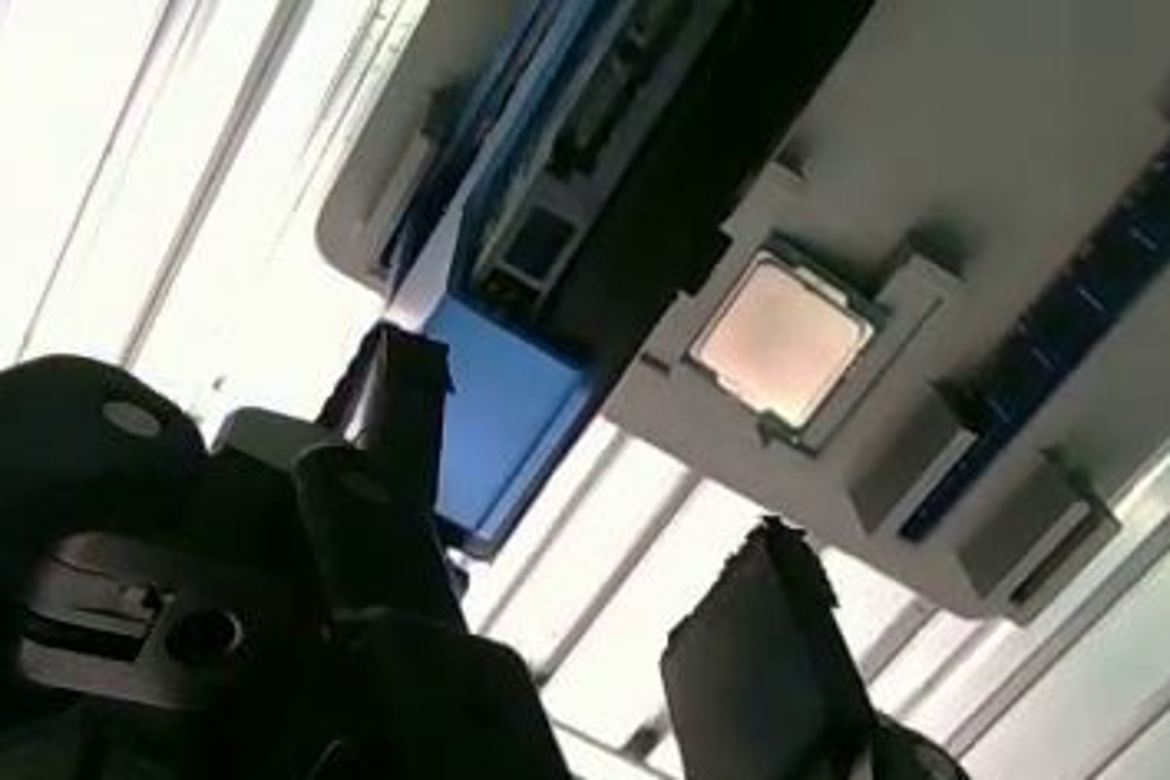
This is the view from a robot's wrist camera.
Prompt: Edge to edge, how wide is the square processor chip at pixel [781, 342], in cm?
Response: 3.1 cm wide.

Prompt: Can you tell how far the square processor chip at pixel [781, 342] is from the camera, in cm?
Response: I'd estimate 30.6 cm.

